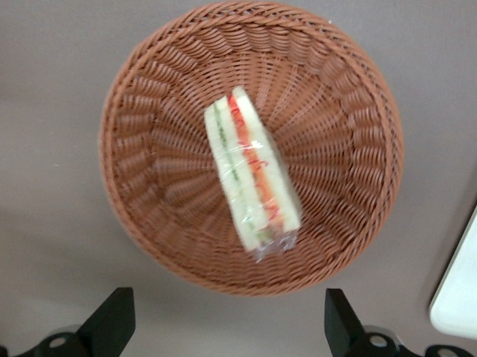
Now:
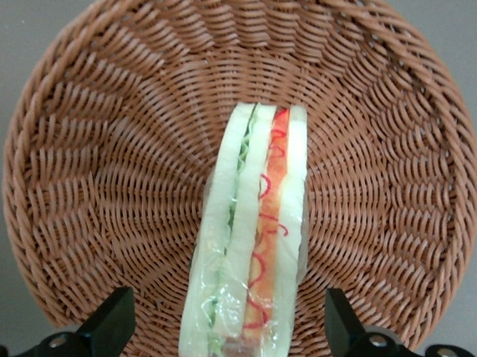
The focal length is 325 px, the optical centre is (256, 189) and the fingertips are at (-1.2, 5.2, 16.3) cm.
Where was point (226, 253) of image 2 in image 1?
[242, 193]
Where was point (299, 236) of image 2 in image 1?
[276, 162]
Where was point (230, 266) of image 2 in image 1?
[247, 197]
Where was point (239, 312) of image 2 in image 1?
[261, 215]
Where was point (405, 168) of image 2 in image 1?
[349, 101]
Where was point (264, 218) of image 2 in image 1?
[251, 163]
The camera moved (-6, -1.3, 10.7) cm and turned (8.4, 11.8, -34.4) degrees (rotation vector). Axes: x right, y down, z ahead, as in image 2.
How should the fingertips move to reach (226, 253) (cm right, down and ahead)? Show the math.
Same point in image 1: (242, 193)
Lens distortion: small
Corrected for the turn = (242, 193) rotated by (-8.4, -11.8, 34.4) degrees = (163, 210)
Disparity in x = 163 - 226 = -63 px
Pixels from centre = 163 - 256 = -93 px
Depth = (focal length × move right - pixels from centre × move ahead) / disparity = (325 × (-6) - (-93) × 10.7) / (-63) = (-1950 - (-995.1)) / (-63) = -954.9 / (-63) = 15.2 cm
Right of the camera = (x - centre x) × depth / focal length = (226 - 256) × 15.2 / 325 = -1.4 cm
Down from the camera = (y - centre y) × depth / focal length = (253 - 189) × 15.2 / 325 = 3.0 cm
From the fingertips = (right, down, depth) - fingertips = (-1.4, 3.0, 15.2) - (-1.2, 5.2, 16.3) = (-0.2, -2.2, -1.1) cm
Between the fingers? no
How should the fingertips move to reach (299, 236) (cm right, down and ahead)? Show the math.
Same point in image 1: (276, 162)
Lens distortion: small
Corrected for the turn = (276, 162) rotated by (-8.4, -11.8, 34.4) degrees = (210, 203)
Disparity in x = 210 - 299 = -89 px
Pixels from centre = 210 - 256 = -46 px
Depth = (focal length × move right - pixels from centre × move ahead) / disparity = (325 × (-6) - (-46) × 10.7) / (-89) = (-1950 - (-492.2)) / (-89) = -1457.8 / (-89) = 16.4 cm
Right of the camera = (x - centre x) × depth / focal length = (299 - 256) × 16.4 / 325 = 2.2 cm
Down from the camera = (y - centre y) × depth / focal length = (236 - 189) × 16.4 / 325 = 2.4 cm
From the fingertips = (right, down, depth) - fingertips = (2.2, 2.4, 16.4) - (-1.2, 5.2, 16.3) = (3.4, -2.8, 0.1) cm
Between the fingers? no
